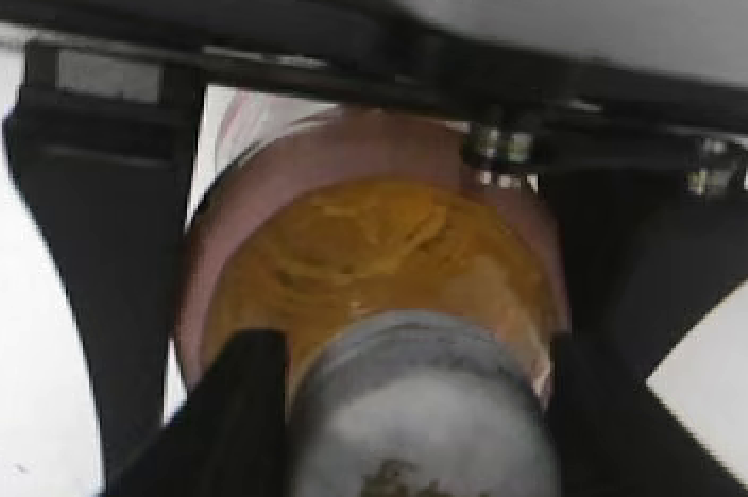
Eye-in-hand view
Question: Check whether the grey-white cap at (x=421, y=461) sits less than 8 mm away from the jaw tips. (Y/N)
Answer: N

